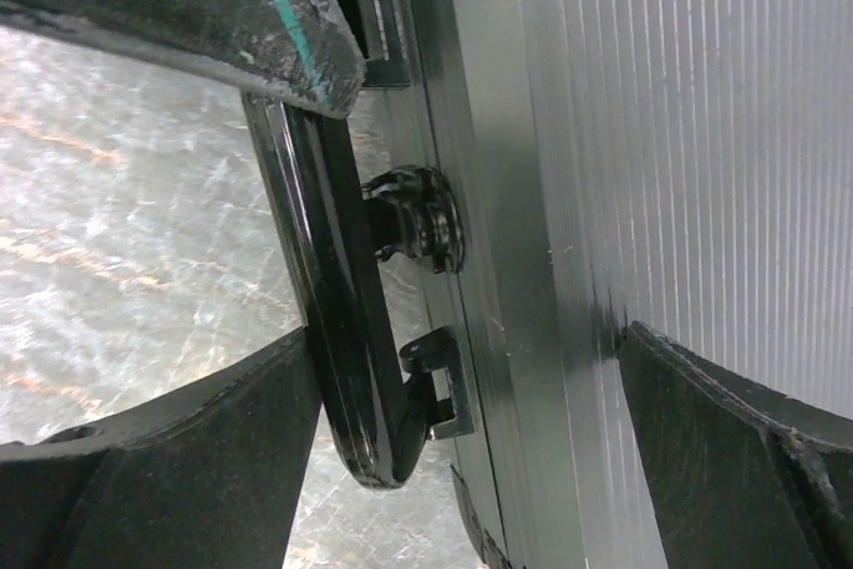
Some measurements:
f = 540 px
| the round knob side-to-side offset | 13 millimetres left |
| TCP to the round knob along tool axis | 17 millimetres |
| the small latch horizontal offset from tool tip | 11 millimetres left |
